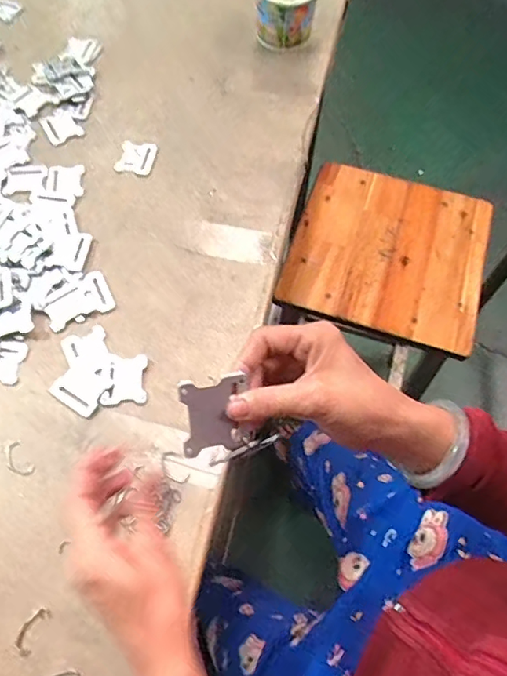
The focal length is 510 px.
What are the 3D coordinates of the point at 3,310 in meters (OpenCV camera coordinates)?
(-0.258, -0.028, 0.525)

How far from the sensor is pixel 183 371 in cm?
51.6

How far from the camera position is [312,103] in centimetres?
70.1

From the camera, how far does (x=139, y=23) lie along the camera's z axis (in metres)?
0.78

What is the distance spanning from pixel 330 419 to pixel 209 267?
0.31 m

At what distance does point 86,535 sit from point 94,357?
0.24 metres

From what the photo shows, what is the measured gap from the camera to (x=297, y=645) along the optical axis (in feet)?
1.73

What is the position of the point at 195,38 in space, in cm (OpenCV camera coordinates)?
(-8.5, -44.0, 74.4)

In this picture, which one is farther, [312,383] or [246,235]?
[246,235]

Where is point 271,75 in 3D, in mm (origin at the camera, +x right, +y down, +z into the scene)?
(25, -373, 722)

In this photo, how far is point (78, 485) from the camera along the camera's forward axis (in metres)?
0.33

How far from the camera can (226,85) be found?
2.313ft

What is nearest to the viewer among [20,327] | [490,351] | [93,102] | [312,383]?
[312,383]

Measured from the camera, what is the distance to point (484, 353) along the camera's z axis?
1.44 meters

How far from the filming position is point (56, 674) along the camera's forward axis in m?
0.40

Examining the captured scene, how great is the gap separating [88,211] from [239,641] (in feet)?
1.82

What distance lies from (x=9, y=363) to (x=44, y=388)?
47mm

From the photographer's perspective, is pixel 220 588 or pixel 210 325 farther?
pixel 220 588

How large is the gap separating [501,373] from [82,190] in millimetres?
1238

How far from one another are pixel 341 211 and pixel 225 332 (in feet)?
1.29

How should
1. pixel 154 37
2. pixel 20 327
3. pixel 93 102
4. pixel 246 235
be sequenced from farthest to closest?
1. pixel 154 37
2. pixel 93 102
3. pixel 246 235
4. pixel 20 327

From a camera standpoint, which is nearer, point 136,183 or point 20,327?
point 20,327

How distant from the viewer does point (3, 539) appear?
44.4 cm
